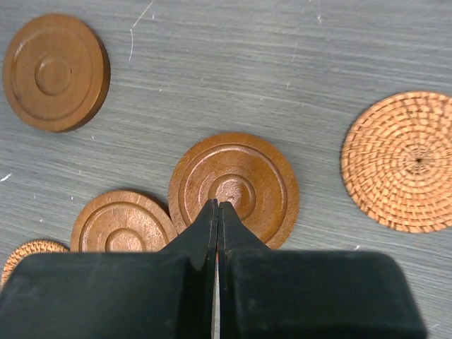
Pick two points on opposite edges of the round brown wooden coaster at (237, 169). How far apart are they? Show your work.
Real span ≈ 10.7 cm
Edges: (171, 176), (299, 197)
Span in the image = √((299 - 171)² + (197 - 176)²) = 130 px
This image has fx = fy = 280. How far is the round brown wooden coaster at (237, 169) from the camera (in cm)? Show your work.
Depth = focal length · real span / span in the image = 280 · 10.7 / 130 = 23.0 cm
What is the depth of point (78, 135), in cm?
26.6
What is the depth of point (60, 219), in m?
0.272
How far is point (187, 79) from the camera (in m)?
0.244
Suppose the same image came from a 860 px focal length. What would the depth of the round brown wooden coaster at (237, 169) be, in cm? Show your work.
Depth = focal length · real span / span in the image = 860 · 10.7 / 130 = 70.8 cm
